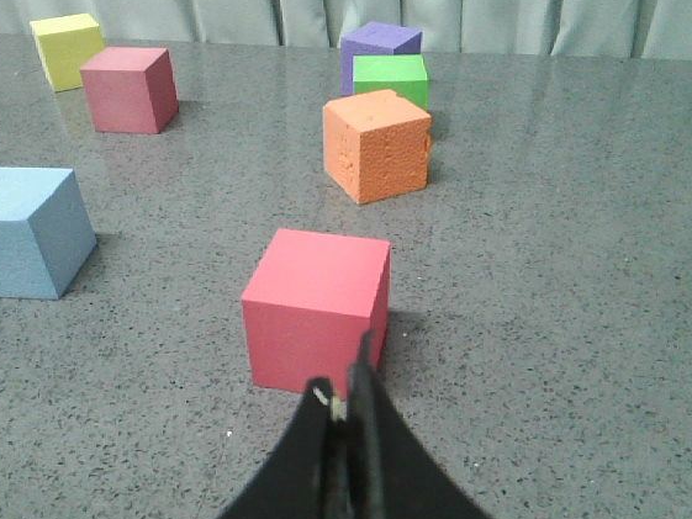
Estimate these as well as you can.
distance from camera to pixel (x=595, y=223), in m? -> around 0.434 m
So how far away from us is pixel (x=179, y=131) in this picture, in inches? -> around 22.4 in
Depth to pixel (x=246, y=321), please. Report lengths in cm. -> around 28.9 cm
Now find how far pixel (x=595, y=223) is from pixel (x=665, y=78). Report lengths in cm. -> around 32.0 cm
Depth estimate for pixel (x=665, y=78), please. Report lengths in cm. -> around 65.4 cm
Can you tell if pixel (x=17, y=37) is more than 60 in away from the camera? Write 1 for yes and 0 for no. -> 0
